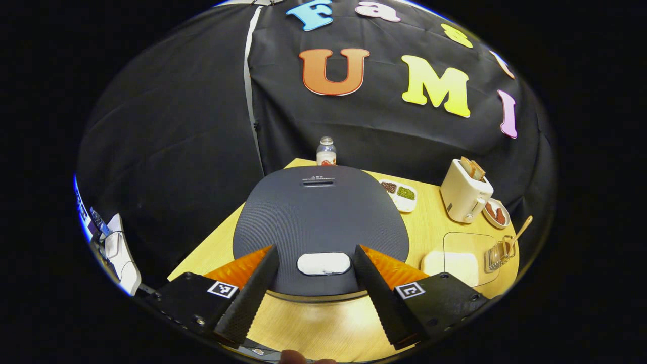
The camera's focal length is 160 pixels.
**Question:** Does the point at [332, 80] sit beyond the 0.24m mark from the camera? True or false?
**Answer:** true

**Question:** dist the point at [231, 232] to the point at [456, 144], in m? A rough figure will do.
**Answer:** about 0.96m

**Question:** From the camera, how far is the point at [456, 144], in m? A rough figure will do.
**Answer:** about 0.54m

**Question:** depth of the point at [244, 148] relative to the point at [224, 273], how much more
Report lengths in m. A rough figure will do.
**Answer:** about 0.69m

